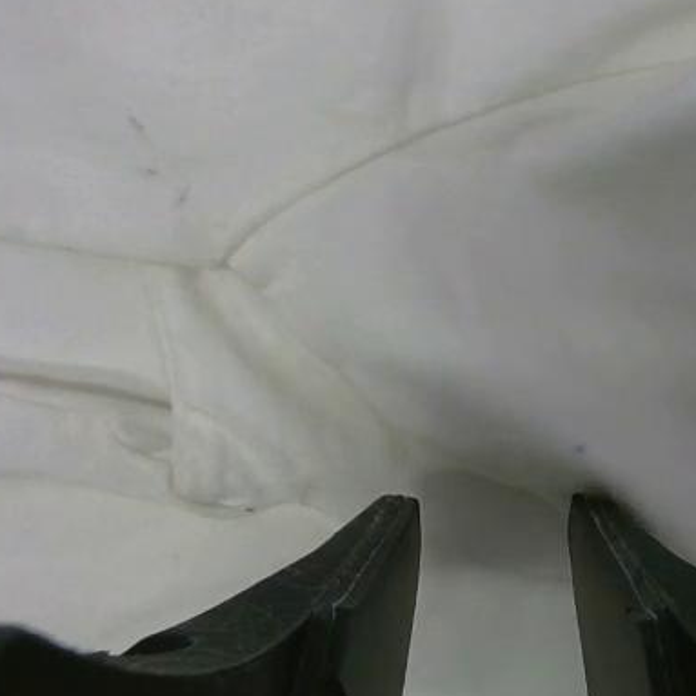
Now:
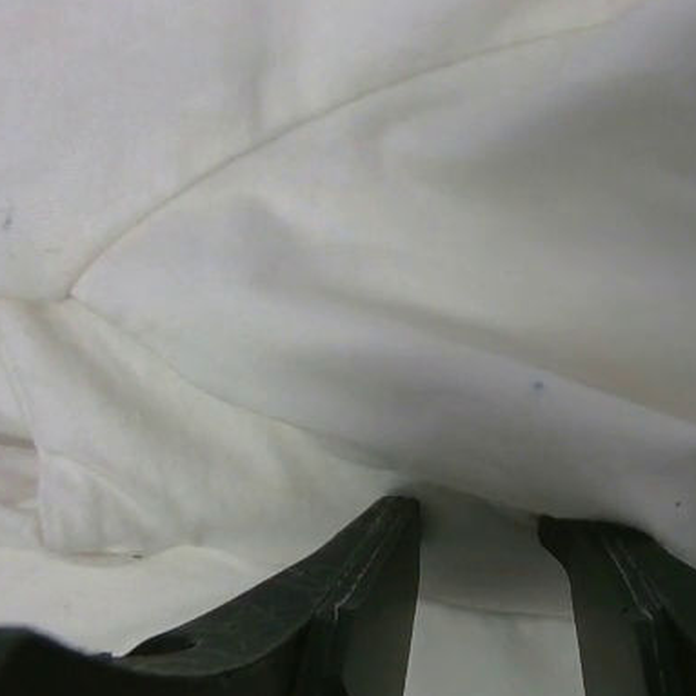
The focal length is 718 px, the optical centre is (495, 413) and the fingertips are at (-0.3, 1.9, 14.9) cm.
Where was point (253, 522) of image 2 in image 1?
[354, 484]
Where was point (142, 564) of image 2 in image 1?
[251, 518]
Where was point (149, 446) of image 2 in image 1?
[273, 406]
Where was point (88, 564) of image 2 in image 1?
[205, 514]
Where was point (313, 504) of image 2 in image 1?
[408, 470]
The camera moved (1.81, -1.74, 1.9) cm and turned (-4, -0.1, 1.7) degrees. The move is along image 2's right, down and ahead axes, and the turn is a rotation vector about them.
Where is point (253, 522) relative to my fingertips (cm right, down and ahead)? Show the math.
Same point in image 1: (354, 484)
Lens distortion: small
With the camera's turn undone = (354, 484) rotated by (4, 0.1, -1.7) degrees = (357, 438)
Parallax in x = 357 - 253 = 104 px
Pixels from centre = 357 - 495 = -138 px
Depth = (focal length · move right - pixels from centre · move ahead) / parallax = (718 · 1.81 - (-138) · 1.9) / 104 = (1299.58 - (-262.2)) / 104 = 1561.78 / 104 = 15.0 cm
Right of the camera = (x - centre x) · depth / focal length = (253 - 495) · 15.0 / 718 = -5.1 cm
Down from the camera = (y - centre y) · depth / focal length = (522 - 413) · 15.0 / 718 = 2.3 cm
From the fingertips = (right, down, depth) - fingertips = (-5.1, 2.3, 15.0) - (-0.3, 1.9, 14.9) = (-4.8, 0.4, 0.1) cm
Between the fingers? maybe
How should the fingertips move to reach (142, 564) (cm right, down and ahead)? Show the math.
Same point in image 1: (251, 518)
Lens distortion: small
With the camera's turn undone = (251, 518) rotated by (4, 0.1, -1.7) degrees = (257, 474)
Parallax in x = 257 - 142 = 115 px
Pixels from centre = 257 - 495 = -238 px
Depth = (focal length · move right - pixels from centre · move ahead) / parallax = (718 · 1.81 - (-238) · 1.9) / 115 = (1299.58 - (-452.2)) / 115 = 1751.78 / 115 = 15.2 cm
Right of the camera = (x - centre x) · depth / focal length = (142 - 495) · 15.2 / 718 = -7.5 cm
Down from the camera = (y - centre y) · depth / focal length = (564 - 413) · 15.2 / 718 = 3.2 cm
From the fingertips = (right, down, depth) - fingertips = (-7.5, 3.2, 15.2) - (-0.3, 1.9, 14.9) = (-7.2, 1.3, 0.3) cm
Between the fingers? no
